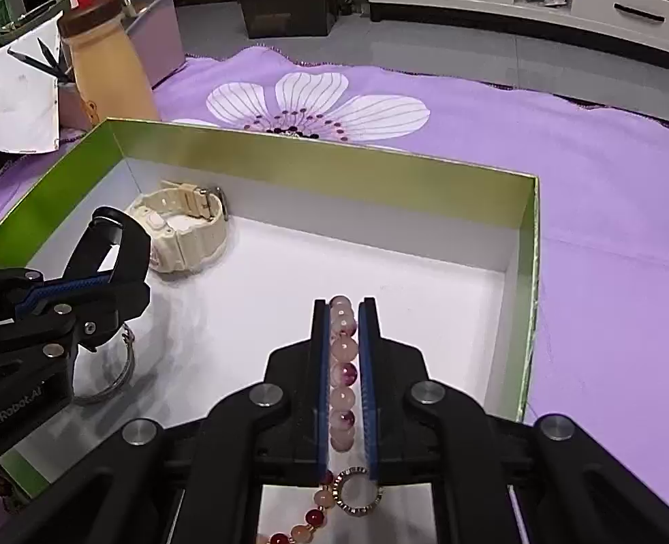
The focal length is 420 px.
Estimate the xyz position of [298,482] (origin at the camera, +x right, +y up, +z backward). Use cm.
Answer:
(-0.7, -3.9, -7.0)

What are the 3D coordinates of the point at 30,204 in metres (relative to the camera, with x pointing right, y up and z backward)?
(-0.191, 0.033, -0.210)

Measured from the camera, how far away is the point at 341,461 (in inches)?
6.94

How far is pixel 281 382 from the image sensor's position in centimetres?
8.7

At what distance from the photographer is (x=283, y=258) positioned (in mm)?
253

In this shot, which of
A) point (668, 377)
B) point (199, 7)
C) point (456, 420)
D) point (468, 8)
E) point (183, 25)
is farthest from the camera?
point (199, 7)

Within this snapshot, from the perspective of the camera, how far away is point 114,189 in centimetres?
27.5

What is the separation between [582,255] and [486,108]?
17.6cm

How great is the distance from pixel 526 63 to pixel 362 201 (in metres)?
1.430

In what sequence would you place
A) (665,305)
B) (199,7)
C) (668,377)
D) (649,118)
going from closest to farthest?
(668,377) < (665,305) < (649,118) < (199,7)

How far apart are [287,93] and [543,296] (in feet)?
0.971

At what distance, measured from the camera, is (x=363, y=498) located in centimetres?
16.4

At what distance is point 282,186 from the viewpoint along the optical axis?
0.237 metres

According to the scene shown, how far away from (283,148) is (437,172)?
0.269 ft

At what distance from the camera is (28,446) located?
181mm

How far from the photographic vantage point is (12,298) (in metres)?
0.130

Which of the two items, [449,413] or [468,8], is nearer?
[449,413]

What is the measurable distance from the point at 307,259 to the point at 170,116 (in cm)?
24.6

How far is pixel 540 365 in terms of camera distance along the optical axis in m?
0.195

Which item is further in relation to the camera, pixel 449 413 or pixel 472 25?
pixel 472 25

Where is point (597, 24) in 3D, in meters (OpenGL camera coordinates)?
(1.050, 0.933, -1.195)

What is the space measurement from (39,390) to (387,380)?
3.83 inches

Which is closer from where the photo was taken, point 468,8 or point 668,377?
point 668,377
